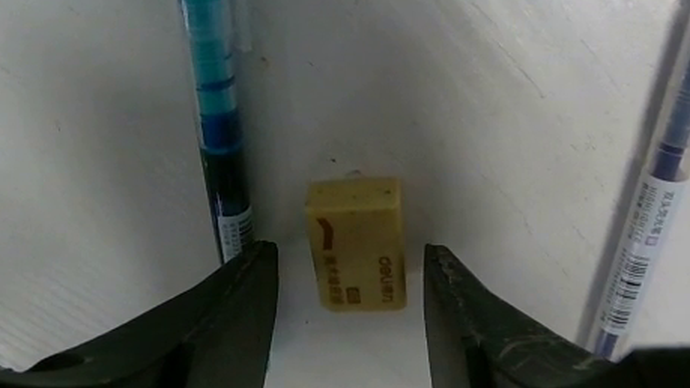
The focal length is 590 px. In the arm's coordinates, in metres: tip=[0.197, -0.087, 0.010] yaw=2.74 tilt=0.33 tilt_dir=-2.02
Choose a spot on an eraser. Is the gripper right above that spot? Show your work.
Eraser: pixel (354, 242)
Spot straight below the gripper: (347, 257)
Gap right in the image ≈ 0.001 m
Gap up in the image ≈ 0.007 m
Image right, in the arm's axes = (cos(yaw), sin(yaw)) = (cos(2.74), sin(2.74)) = (-0.920, 0.391)
Image up, in the arm's axes = (-sin(yaw), cos(yaw)) = (-0.391, -0.920)
Move = gap right · image right + gap up · image up = 0.001 · (-0.920, 0.391) + 0.007 · (-0.391, -0.920) = (-0.004, -0.006) m
Target = tip + move = (0.197, -0.087) + (-0.004, -0.006) = (0.193, -0.093) m
Length of the move = √((-0.004)² + (-0.006)²) = 0.007 m
Lined up (within 0.02 m)? 0.007 < 0.02, so yes
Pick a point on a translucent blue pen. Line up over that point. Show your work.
Translucent blue pen: pixel (217, 80)
Spot straight below the gripper: (347, 257)
Gap right in the image ≈ -0.026 m
Gap up in the image ≈ 0.048 m
Image right, in the arm's axes = (cos(yaw), sin(yaw)) = (cos(2.74), sin(2.74)) = (-0.920, 0.391)
Image up, in the arm's axes = (-sin(yaw), cos(yaw)) = (-0.391, -0.920)
Move = gap right · image right + gap up · image up = -0.026 · (-0.920, 0.391) + 0.048 · (-0.391, -0.920) = (0.005, -0.054) m
Target = tip + move = (0.197, -0.087) + (0.005, -0.054) = (0.202, -0.141) m
Length of the move = √(0.005² + (-0.054)²) = 0.054 m
Lined up before moving (within 0.02 m)? 0.054 ≥ 0.02, so no
